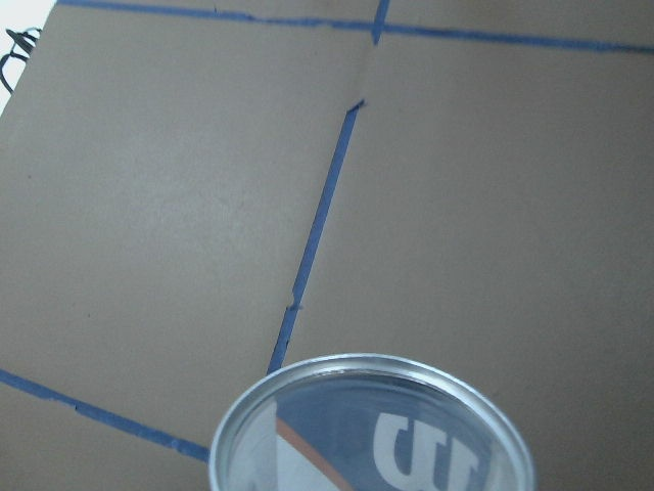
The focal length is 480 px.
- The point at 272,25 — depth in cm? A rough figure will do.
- 48 cm
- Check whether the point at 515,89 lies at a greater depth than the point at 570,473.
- Yes
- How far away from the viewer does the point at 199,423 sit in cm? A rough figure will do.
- 38 cm
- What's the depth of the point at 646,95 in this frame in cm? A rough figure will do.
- 37 cm
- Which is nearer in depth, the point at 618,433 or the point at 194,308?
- The point at 618,433
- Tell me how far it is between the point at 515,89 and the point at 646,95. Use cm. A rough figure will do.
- 10 cm
